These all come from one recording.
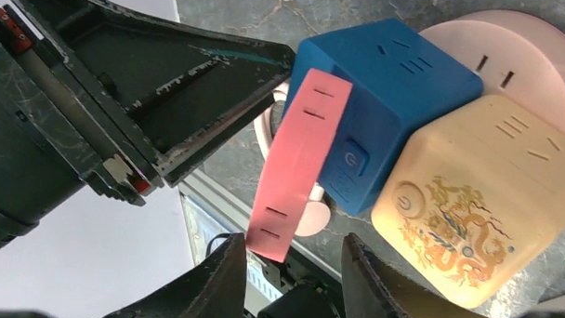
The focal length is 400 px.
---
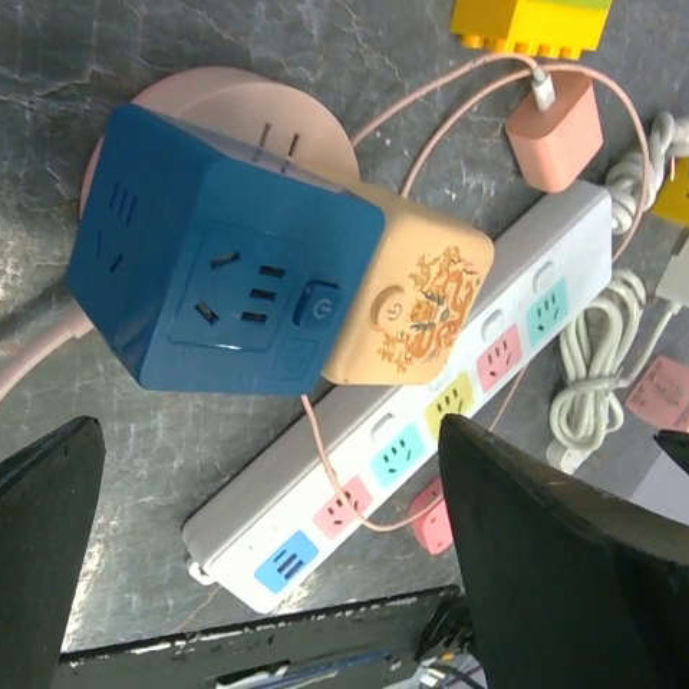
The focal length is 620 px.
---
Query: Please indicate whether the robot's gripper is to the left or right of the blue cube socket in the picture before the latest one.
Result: left
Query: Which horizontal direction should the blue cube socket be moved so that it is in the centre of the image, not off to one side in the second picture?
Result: right
